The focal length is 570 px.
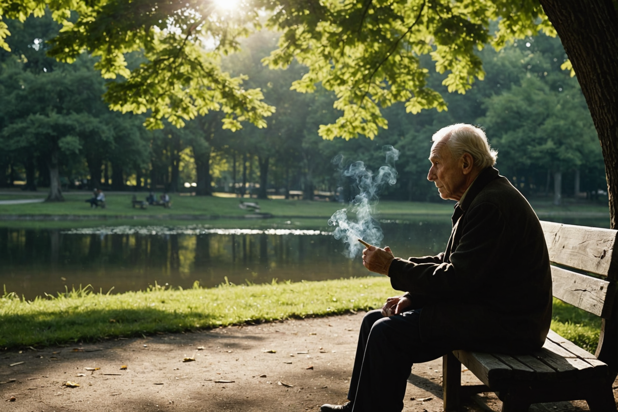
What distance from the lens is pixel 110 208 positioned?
33.4m

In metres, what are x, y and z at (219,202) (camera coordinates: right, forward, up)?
(-6.37, 40.22, 0.27)

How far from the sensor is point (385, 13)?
1005cm

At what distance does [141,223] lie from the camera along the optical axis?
88.9ft

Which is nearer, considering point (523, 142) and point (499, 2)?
point (499, 2)

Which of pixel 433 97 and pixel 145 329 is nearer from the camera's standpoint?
pixel 145 329

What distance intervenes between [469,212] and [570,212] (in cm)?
4295

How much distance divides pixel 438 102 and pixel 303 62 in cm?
292

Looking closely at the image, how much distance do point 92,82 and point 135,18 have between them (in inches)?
1077

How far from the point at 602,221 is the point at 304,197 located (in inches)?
1030

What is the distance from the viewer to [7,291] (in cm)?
986

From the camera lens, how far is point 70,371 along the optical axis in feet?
14.8

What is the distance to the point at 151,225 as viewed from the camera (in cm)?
2569

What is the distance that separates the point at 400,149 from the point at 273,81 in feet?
42.4

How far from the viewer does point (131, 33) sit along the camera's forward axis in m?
9.59

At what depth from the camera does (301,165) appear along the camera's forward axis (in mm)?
53438

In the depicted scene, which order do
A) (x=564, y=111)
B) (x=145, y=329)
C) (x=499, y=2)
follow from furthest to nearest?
1. (x=564, y=111)
2. (x=499, y=2)
3. (x=145, y=329)

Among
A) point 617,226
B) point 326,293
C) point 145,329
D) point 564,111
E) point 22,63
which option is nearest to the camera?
point 617,226

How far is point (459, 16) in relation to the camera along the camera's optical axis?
1005 centimetres

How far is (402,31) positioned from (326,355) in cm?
772

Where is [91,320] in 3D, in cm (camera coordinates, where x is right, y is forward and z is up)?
(-241, 627, -126)

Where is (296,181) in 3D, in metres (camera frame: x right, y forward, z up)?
(-1.53, 70.12, 3.05)
